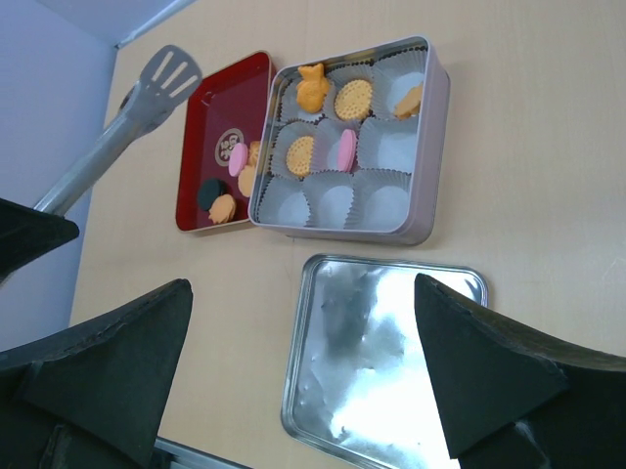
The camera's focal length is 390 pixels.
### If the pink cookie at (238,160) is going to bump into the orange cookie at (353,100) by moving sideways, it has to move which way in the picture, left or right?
right

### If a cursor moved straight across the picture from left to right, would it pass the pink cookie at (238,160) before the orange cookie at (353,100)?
yes

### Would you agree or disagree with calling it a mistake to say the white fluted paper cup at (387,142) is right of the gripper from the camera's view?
disagree

